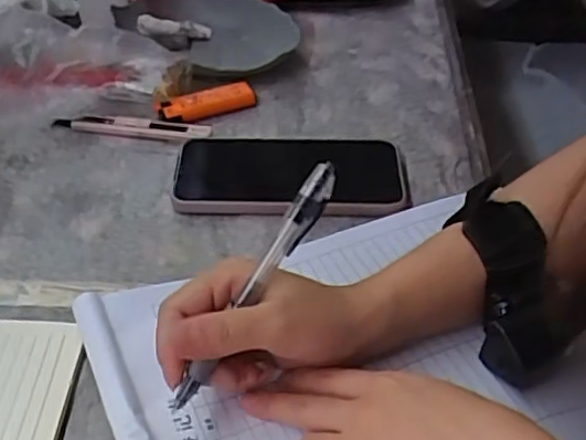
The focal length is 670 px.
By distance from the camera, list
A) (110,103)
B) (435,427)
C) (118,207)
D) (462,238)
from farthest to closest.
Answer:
(110,103) → (118,207) → (462,238) → (435,427)

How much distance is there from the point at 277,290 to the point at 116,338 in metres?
0.106

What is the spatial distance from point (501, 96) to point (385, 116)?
68.2 centimetres

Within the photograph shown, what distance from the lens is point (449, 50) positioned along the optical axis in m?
0.650

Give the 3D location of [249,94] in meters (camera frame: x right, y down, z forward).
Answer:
(-0.037, -0.104, 0.569)

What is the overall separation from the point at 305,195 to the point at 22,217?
0.791 ft

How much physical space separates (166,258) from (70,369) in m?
0.100

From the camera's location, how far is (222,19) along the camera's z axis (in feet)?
2.109

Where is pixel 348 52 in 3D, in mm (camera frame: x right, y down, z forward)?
(49, -150, 622)

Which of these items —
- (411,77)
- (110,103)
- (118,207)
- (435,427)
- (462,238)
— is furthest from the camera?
(411,77)

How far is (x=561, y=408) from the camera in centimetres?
35.6

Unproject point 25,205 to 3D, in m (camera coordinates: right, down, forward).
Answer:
(-0.191, -0.010, 0.470)

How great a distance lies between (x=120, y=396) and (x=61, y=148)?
0.257 m

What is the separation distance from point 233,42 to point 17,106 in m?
0.224

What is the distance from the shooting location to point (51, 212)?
0.466m

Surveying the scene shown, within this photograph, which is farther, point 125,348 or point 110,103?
point 110,103

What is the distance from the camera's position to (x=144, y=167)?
50.4 cm

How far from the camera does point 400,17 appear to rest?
66.9cm

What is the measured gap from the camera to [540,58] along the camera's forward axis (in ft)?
3.708

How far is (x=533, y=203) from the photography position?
36.8cm

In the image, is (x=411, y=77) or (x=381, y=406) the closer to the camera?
(x=381, y=406)

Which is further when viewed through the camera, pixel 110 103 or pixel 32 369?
pixel 110 103

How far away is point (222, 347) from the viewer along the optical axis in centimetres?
29.3
